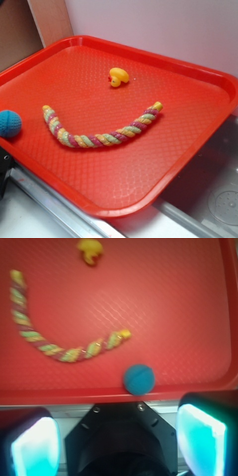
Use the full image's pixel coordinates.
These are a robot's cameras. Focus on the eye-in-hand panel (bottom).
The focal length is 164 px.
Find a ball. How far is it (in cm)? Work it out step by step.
Pixel: (139, 379)
Edges: (123, 379), (154, 379)
Apparent size = 154 - 123 = 31 px
Real size ~ 3.8 cm
Depth = focal length * real size / apparent size = 164 * 3.8 / 31 = 20.1 cm
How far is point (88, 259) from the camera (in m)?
0.221
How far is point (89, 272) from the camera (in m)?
0.232
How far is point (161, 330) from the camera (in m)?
0.234
